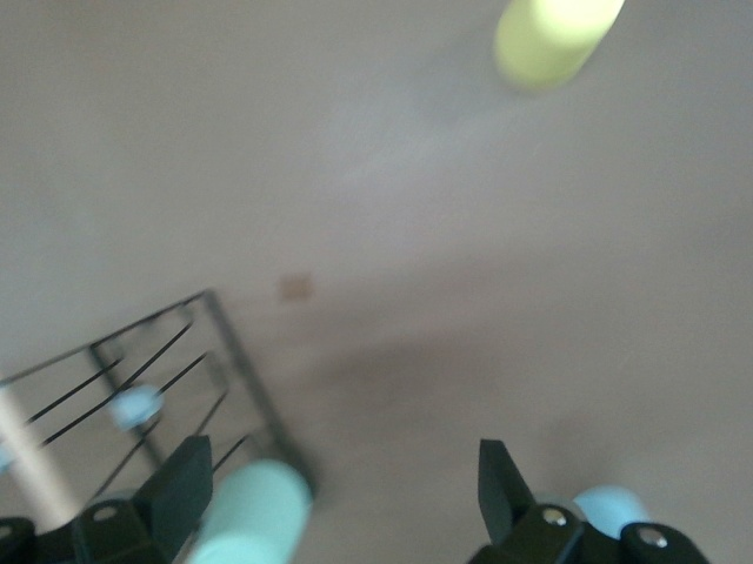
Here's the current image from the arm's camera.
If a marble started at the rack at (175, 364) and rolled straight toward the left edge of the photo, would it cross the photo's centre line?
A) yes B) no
B)
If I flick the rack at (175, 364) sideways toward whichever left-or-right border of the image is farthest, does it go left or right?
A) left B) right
B)
